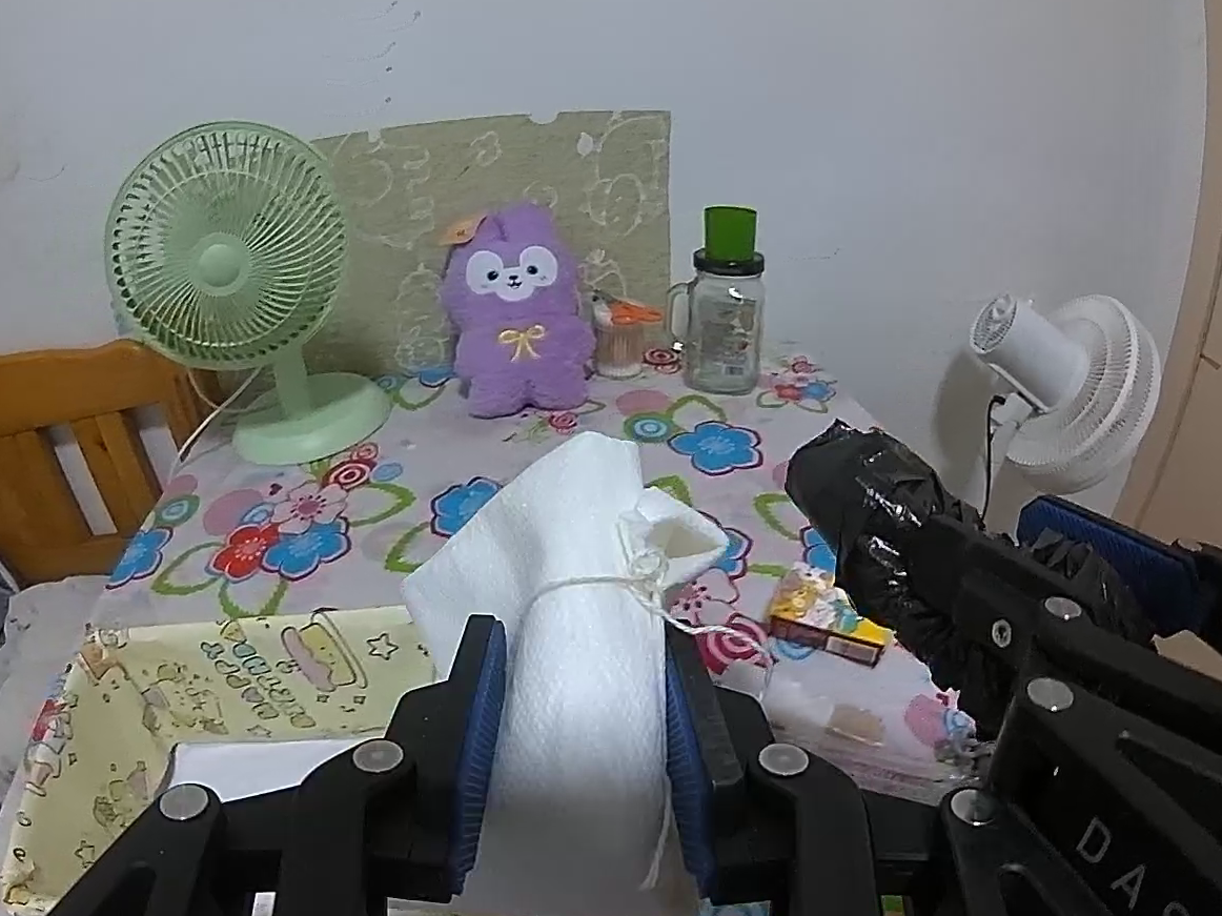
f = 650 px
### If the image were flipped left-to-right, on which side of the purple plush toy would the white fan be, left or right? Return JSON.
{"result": "left"}

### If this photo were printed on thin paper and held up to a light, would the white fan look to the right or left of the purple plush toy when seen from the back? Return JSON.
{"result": "left"}

